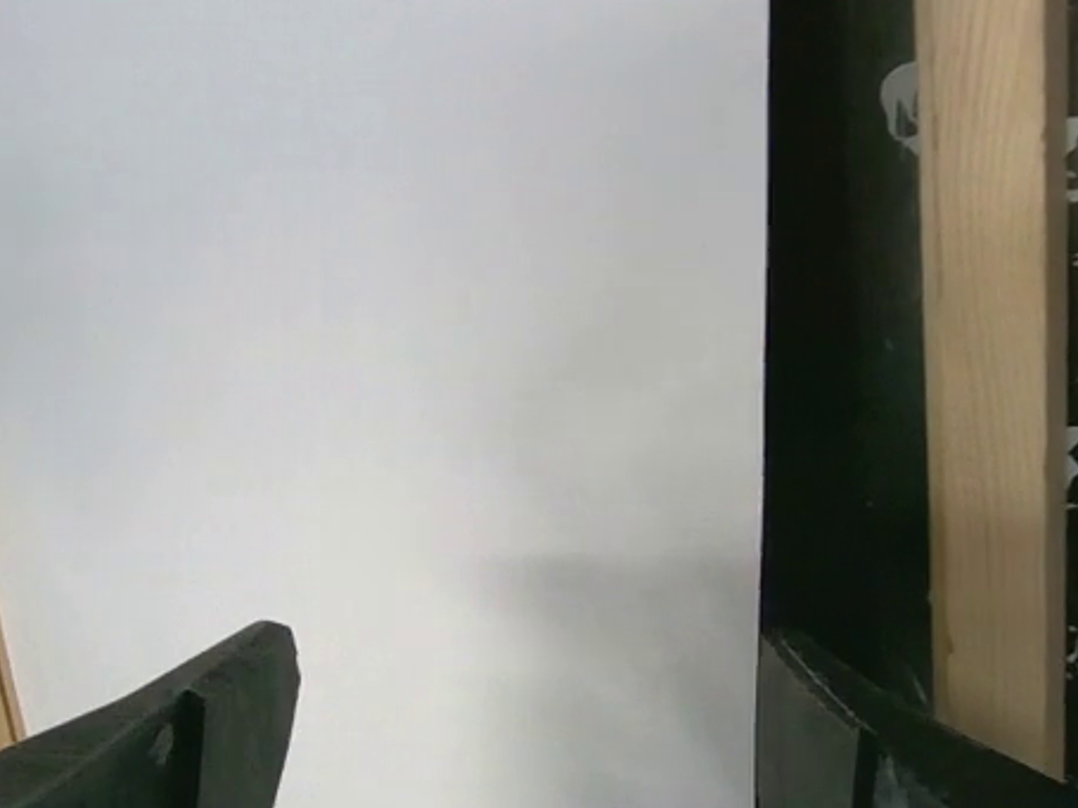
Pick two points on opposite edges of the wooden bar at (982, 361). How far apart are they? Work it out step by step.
Actual span: about 1.9 cm
Edges: (927, 361), (1064, 361)
Span in the image = 1064 - 927 = 137 px
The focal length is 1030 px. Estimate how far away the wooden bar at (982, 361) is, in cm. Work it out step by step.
Distance from the camera = focal length * actual span / span in the image = 1030 * 1.9 / 137 = 14.3 cm
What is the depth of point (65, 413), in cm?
31.0
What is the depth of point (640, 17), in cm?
18.1
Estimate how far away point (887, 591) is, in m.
0.181
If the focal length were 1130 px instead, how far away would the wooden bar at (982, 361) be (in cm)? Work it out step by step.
Distance from the camera = focal length * actual span / span in the image = 1130 * 1.9 / 137 = 15.7 cm
